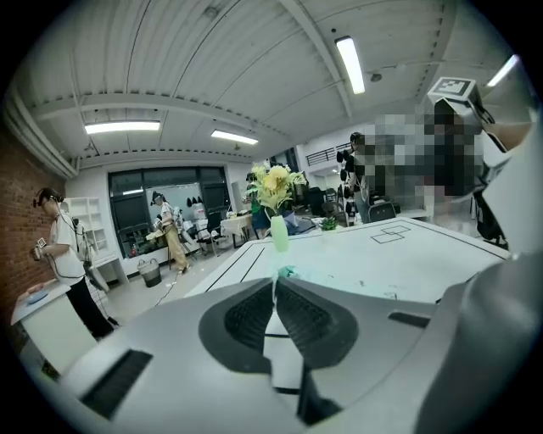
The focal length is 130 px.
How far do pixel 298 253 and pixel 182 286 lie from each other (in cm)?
206.3

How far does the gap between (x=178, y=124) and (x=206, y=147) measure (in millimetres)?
1279

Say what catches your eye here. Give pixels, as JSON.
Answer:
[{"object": "person", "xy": [64, 254]}, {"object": "pouch", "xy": [288, 272]}]

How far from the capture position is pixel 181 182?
3.142 meters

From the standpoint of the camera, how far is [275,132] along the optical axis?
3.170 meters

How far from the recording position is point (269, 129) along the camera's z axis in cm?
297.3

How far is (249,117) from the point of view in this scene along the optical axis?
233.6 cm

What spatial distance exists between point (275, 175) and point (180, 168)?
3966 mm

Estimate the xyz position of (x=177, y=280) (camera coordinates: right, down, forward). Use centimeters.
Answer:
(-160.7, 109.6, 175.2)

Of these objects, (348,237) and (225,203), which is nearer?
(348,237)

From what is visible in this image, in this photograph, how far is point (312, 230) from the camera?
105.5 cm

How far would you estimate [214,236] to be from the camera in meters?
2.728

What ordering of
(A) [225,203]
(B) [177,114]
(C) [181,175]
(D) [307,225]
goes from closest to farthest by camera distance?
(D) [307,225] < (B) [177,114] < (C) [181,175] < (A) [225,203]

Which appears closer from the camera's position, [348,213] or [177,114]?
[177,114]

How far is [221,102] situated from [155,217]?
3079 mm

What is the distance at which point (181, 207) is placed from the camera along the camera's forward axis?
3.165 meters

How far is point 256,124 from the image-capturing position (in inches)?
102.98

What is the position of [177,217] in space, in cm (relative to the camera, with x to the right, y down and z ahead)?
(-174.1, 2.5, 204.8)
